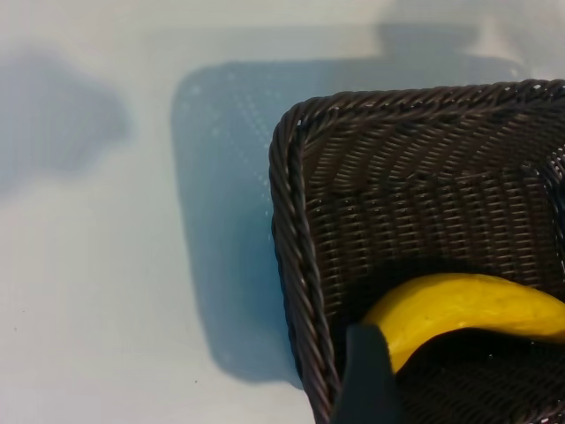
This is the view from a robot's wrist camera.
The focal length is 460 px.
Give the 3D distance separating the banana seen at x=468, y=309 and point x=242, y=369. Use a full sentence. Between the banana seen at x=468, y=309 and point x=242, y=369, the distance is 0.161 meters.
For this image, is the banana seen at x=468, y=309 less than 0.5 meters away from the camera? yes
Depth to point x=25, y=160, please. Tell me briefly. Judging by eye, point x=25, y=160 is 0.279 meters from the camera.
